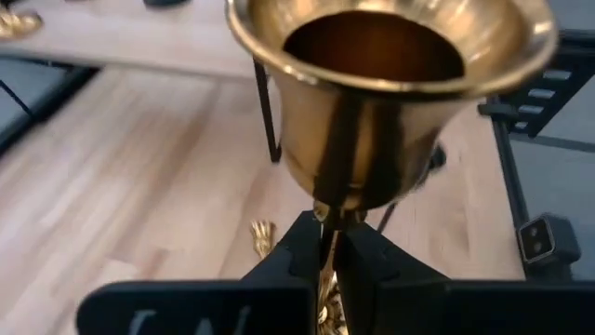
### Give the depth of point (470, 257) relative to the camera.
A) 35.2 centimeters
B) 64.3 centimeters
A) 35.2 centimeters

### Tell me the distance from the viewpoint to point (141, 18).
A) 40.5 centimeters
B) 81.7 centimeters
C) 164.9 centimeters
A) 40.5 centimeters

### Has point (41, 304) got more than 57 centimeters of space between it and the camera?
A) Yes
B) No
B) No

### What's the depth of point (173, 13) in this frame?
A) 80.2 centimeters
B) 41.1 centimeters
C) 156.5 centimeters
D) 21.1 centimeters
B) 41.1 centimeters

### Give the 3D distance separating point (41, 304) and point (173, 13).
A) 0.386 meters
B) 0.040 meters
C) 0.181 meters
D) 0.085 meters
A) 0.386 meters

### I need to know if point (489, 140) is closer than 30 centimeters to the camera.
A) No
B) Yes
A) No

